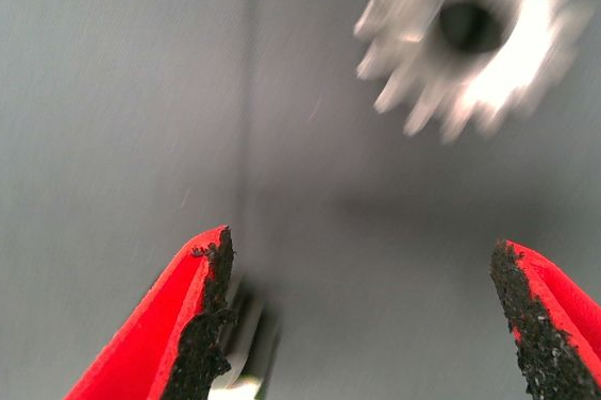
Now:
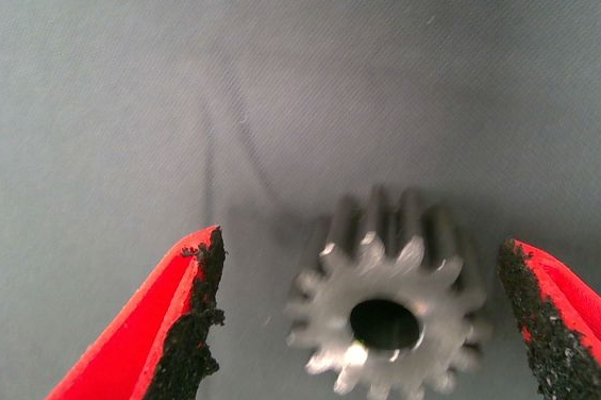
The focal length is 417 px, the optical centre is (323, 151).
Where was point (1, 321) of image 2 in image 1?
[15, 144]
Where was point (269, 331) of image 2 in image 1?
[318, 121]
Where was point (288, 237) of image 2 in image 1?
[346, 0]
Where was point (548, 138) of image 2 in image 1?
out of view
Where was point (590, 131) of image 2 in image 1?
out of view
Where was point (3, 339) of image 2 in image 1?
[18, 167]
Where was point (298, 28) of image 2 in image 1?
out of view
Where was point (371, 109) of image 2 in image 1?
out of view
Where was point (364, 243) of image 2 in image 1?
out of view
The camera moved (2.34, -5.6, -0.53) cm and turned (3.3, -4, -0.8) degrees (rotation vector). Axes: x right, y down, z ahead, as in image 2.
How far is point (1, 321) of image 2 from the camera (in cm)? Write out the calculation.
In image 1: (15, 144)
Lens distortion: small
With the camera's turn undone = (15, 144) rotated by (-3.3, 4, 0.8) degrees = (58, 164)
Shift in y = 164 - 321 = -157 px
Pixels from centre = 164 - 151 = 13 px
Depth = (focal length * move down - pixels from centre * move ahead) / shift = (417 * (-5.6) - 13 * (-0.53)) / (-157) = (-2335.2 - (-6.89)) / (-157) = -2328.31 / (-157) = 14.8 cm
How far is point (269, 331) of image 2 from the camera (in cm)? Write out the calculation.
In image 1: (318, 121)
Lens distortion: small
With the camera's turn undone = (318, 121) rotated by (-3.3, 4, 0.8) degrees = (347, 145)
Shift in y = 145 - 331 = -186 px
Pixels from centre = 145 - 151 = -6 px
Depth = (focal length * move down - pixels from centre * move ahead) / shift = (417 * (-5.6) - (-6) * (-0.53)) / (-186) = (-2335.2 - 3.18) / (-186) = -2338.38 / (-186) = 12.6 cm
